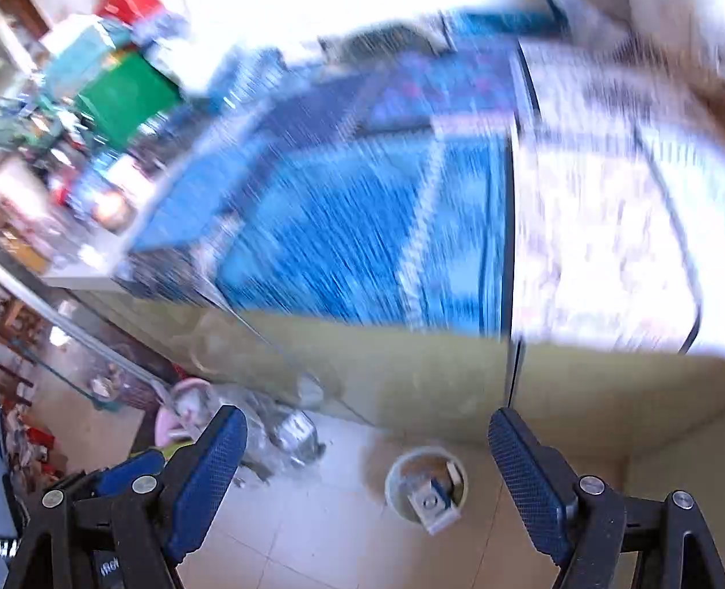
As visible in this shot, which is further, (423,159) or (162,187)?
(162,187)

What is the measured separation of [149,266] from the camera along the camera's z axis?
0.367m

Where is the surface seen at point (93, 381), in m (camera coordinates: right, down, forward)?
(-1.180, 0.354, 1.175)

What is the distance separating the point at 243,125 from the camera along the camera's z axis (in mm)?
514

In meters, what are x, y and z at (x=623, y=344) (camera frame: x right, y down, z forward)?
(0.158, 0.027, 0.169)

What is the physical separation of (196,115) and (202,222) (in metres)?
0.331

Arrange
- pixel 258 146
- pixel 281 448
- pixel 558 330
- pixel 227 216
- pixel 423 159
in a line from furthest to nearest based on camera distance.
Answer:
pixel 281 448
pixel 258 146
pixel 227 216
pixel 423 159
pixel 558 330

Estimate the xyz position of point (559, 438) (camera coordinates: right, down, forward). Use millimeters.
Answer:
(331, 236, 487)

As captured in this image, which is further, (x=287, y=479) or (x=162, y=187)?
(x=287, y=479)

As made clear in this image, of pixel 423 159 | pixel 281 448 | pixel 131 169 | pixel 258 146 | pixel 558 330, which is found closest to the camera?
pixel 558 330

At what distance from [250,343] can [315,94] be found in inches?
15.72

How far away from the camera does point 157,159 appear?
52.2 cm

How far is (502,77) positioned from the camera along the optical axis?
36.3 centimetres

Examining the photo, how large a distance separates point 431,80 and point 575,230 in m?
0.314

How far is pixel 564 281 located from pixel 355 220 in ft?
0.538

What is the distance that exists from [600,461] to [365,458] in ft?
2.032

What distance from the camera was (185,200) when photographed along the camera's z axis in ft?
1.383

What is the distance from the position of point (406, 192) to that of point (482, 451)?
2.432 ft

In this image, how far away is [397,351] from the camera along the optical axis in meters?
0.362

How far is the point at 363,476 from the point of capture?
0.866 metres

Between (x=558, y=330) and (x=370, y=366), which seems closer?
(x=558, y=330)

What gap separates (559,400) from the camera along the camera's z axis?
33.3cm

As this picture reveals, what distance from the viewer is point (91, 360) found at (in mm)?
1149
